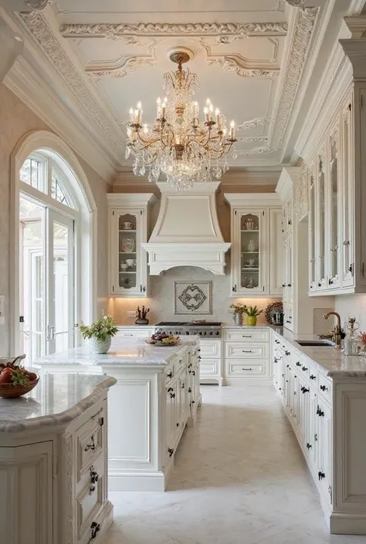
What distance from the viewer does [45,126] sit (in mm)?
4445

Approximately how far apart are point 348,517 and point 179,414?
1.71 m

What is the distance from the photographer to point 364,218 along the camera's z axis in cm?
297

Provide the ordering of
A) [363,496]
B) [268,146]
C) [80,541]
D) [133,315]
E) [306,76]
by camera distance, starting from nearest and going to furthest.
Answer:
[80,541]
[363,496]
[306,76]
[268,146]
[133,315]

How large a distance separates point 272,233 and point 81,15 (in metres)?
4.61

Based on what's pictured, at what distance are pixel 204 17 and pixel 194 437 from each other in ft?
11.8

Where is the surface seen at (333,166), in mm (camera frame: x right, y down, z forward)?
(1202, -847, 3711)

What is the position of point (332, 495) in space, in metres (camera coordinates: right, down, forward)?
(0.87, 1.30, 2.69)

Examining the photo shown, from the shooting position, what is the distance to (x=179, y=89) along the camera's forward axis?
4.15 meters

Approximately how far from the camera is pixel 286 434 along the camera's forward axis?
450cm

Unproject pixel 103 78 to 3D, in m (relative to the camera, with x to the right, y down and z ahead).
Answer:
(-0.72, -1.76, 4.22)

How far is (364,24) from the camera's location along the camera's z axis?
295 cm

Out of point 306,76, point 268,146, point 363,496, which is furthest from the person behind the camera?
point 268,146

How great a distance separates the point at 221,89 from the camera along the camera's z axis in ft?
15.0

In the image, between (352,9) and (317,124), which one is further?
(317,124)

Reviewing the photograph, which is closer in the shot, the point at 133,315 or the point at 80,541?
the point at 80,541

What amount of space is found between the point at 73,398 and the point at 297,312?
396cm

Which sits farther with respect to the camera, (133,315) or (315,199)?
(133,315)

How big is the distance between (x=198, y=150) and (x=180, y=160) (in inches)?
7.2

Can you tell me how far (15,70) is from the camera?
3607mm

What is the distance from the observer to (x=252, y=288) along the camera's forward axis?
7211mm

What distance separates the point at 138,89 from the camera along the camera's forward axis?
14.9 feet

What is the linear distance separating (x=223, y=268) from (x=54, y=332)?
2909 millimetres
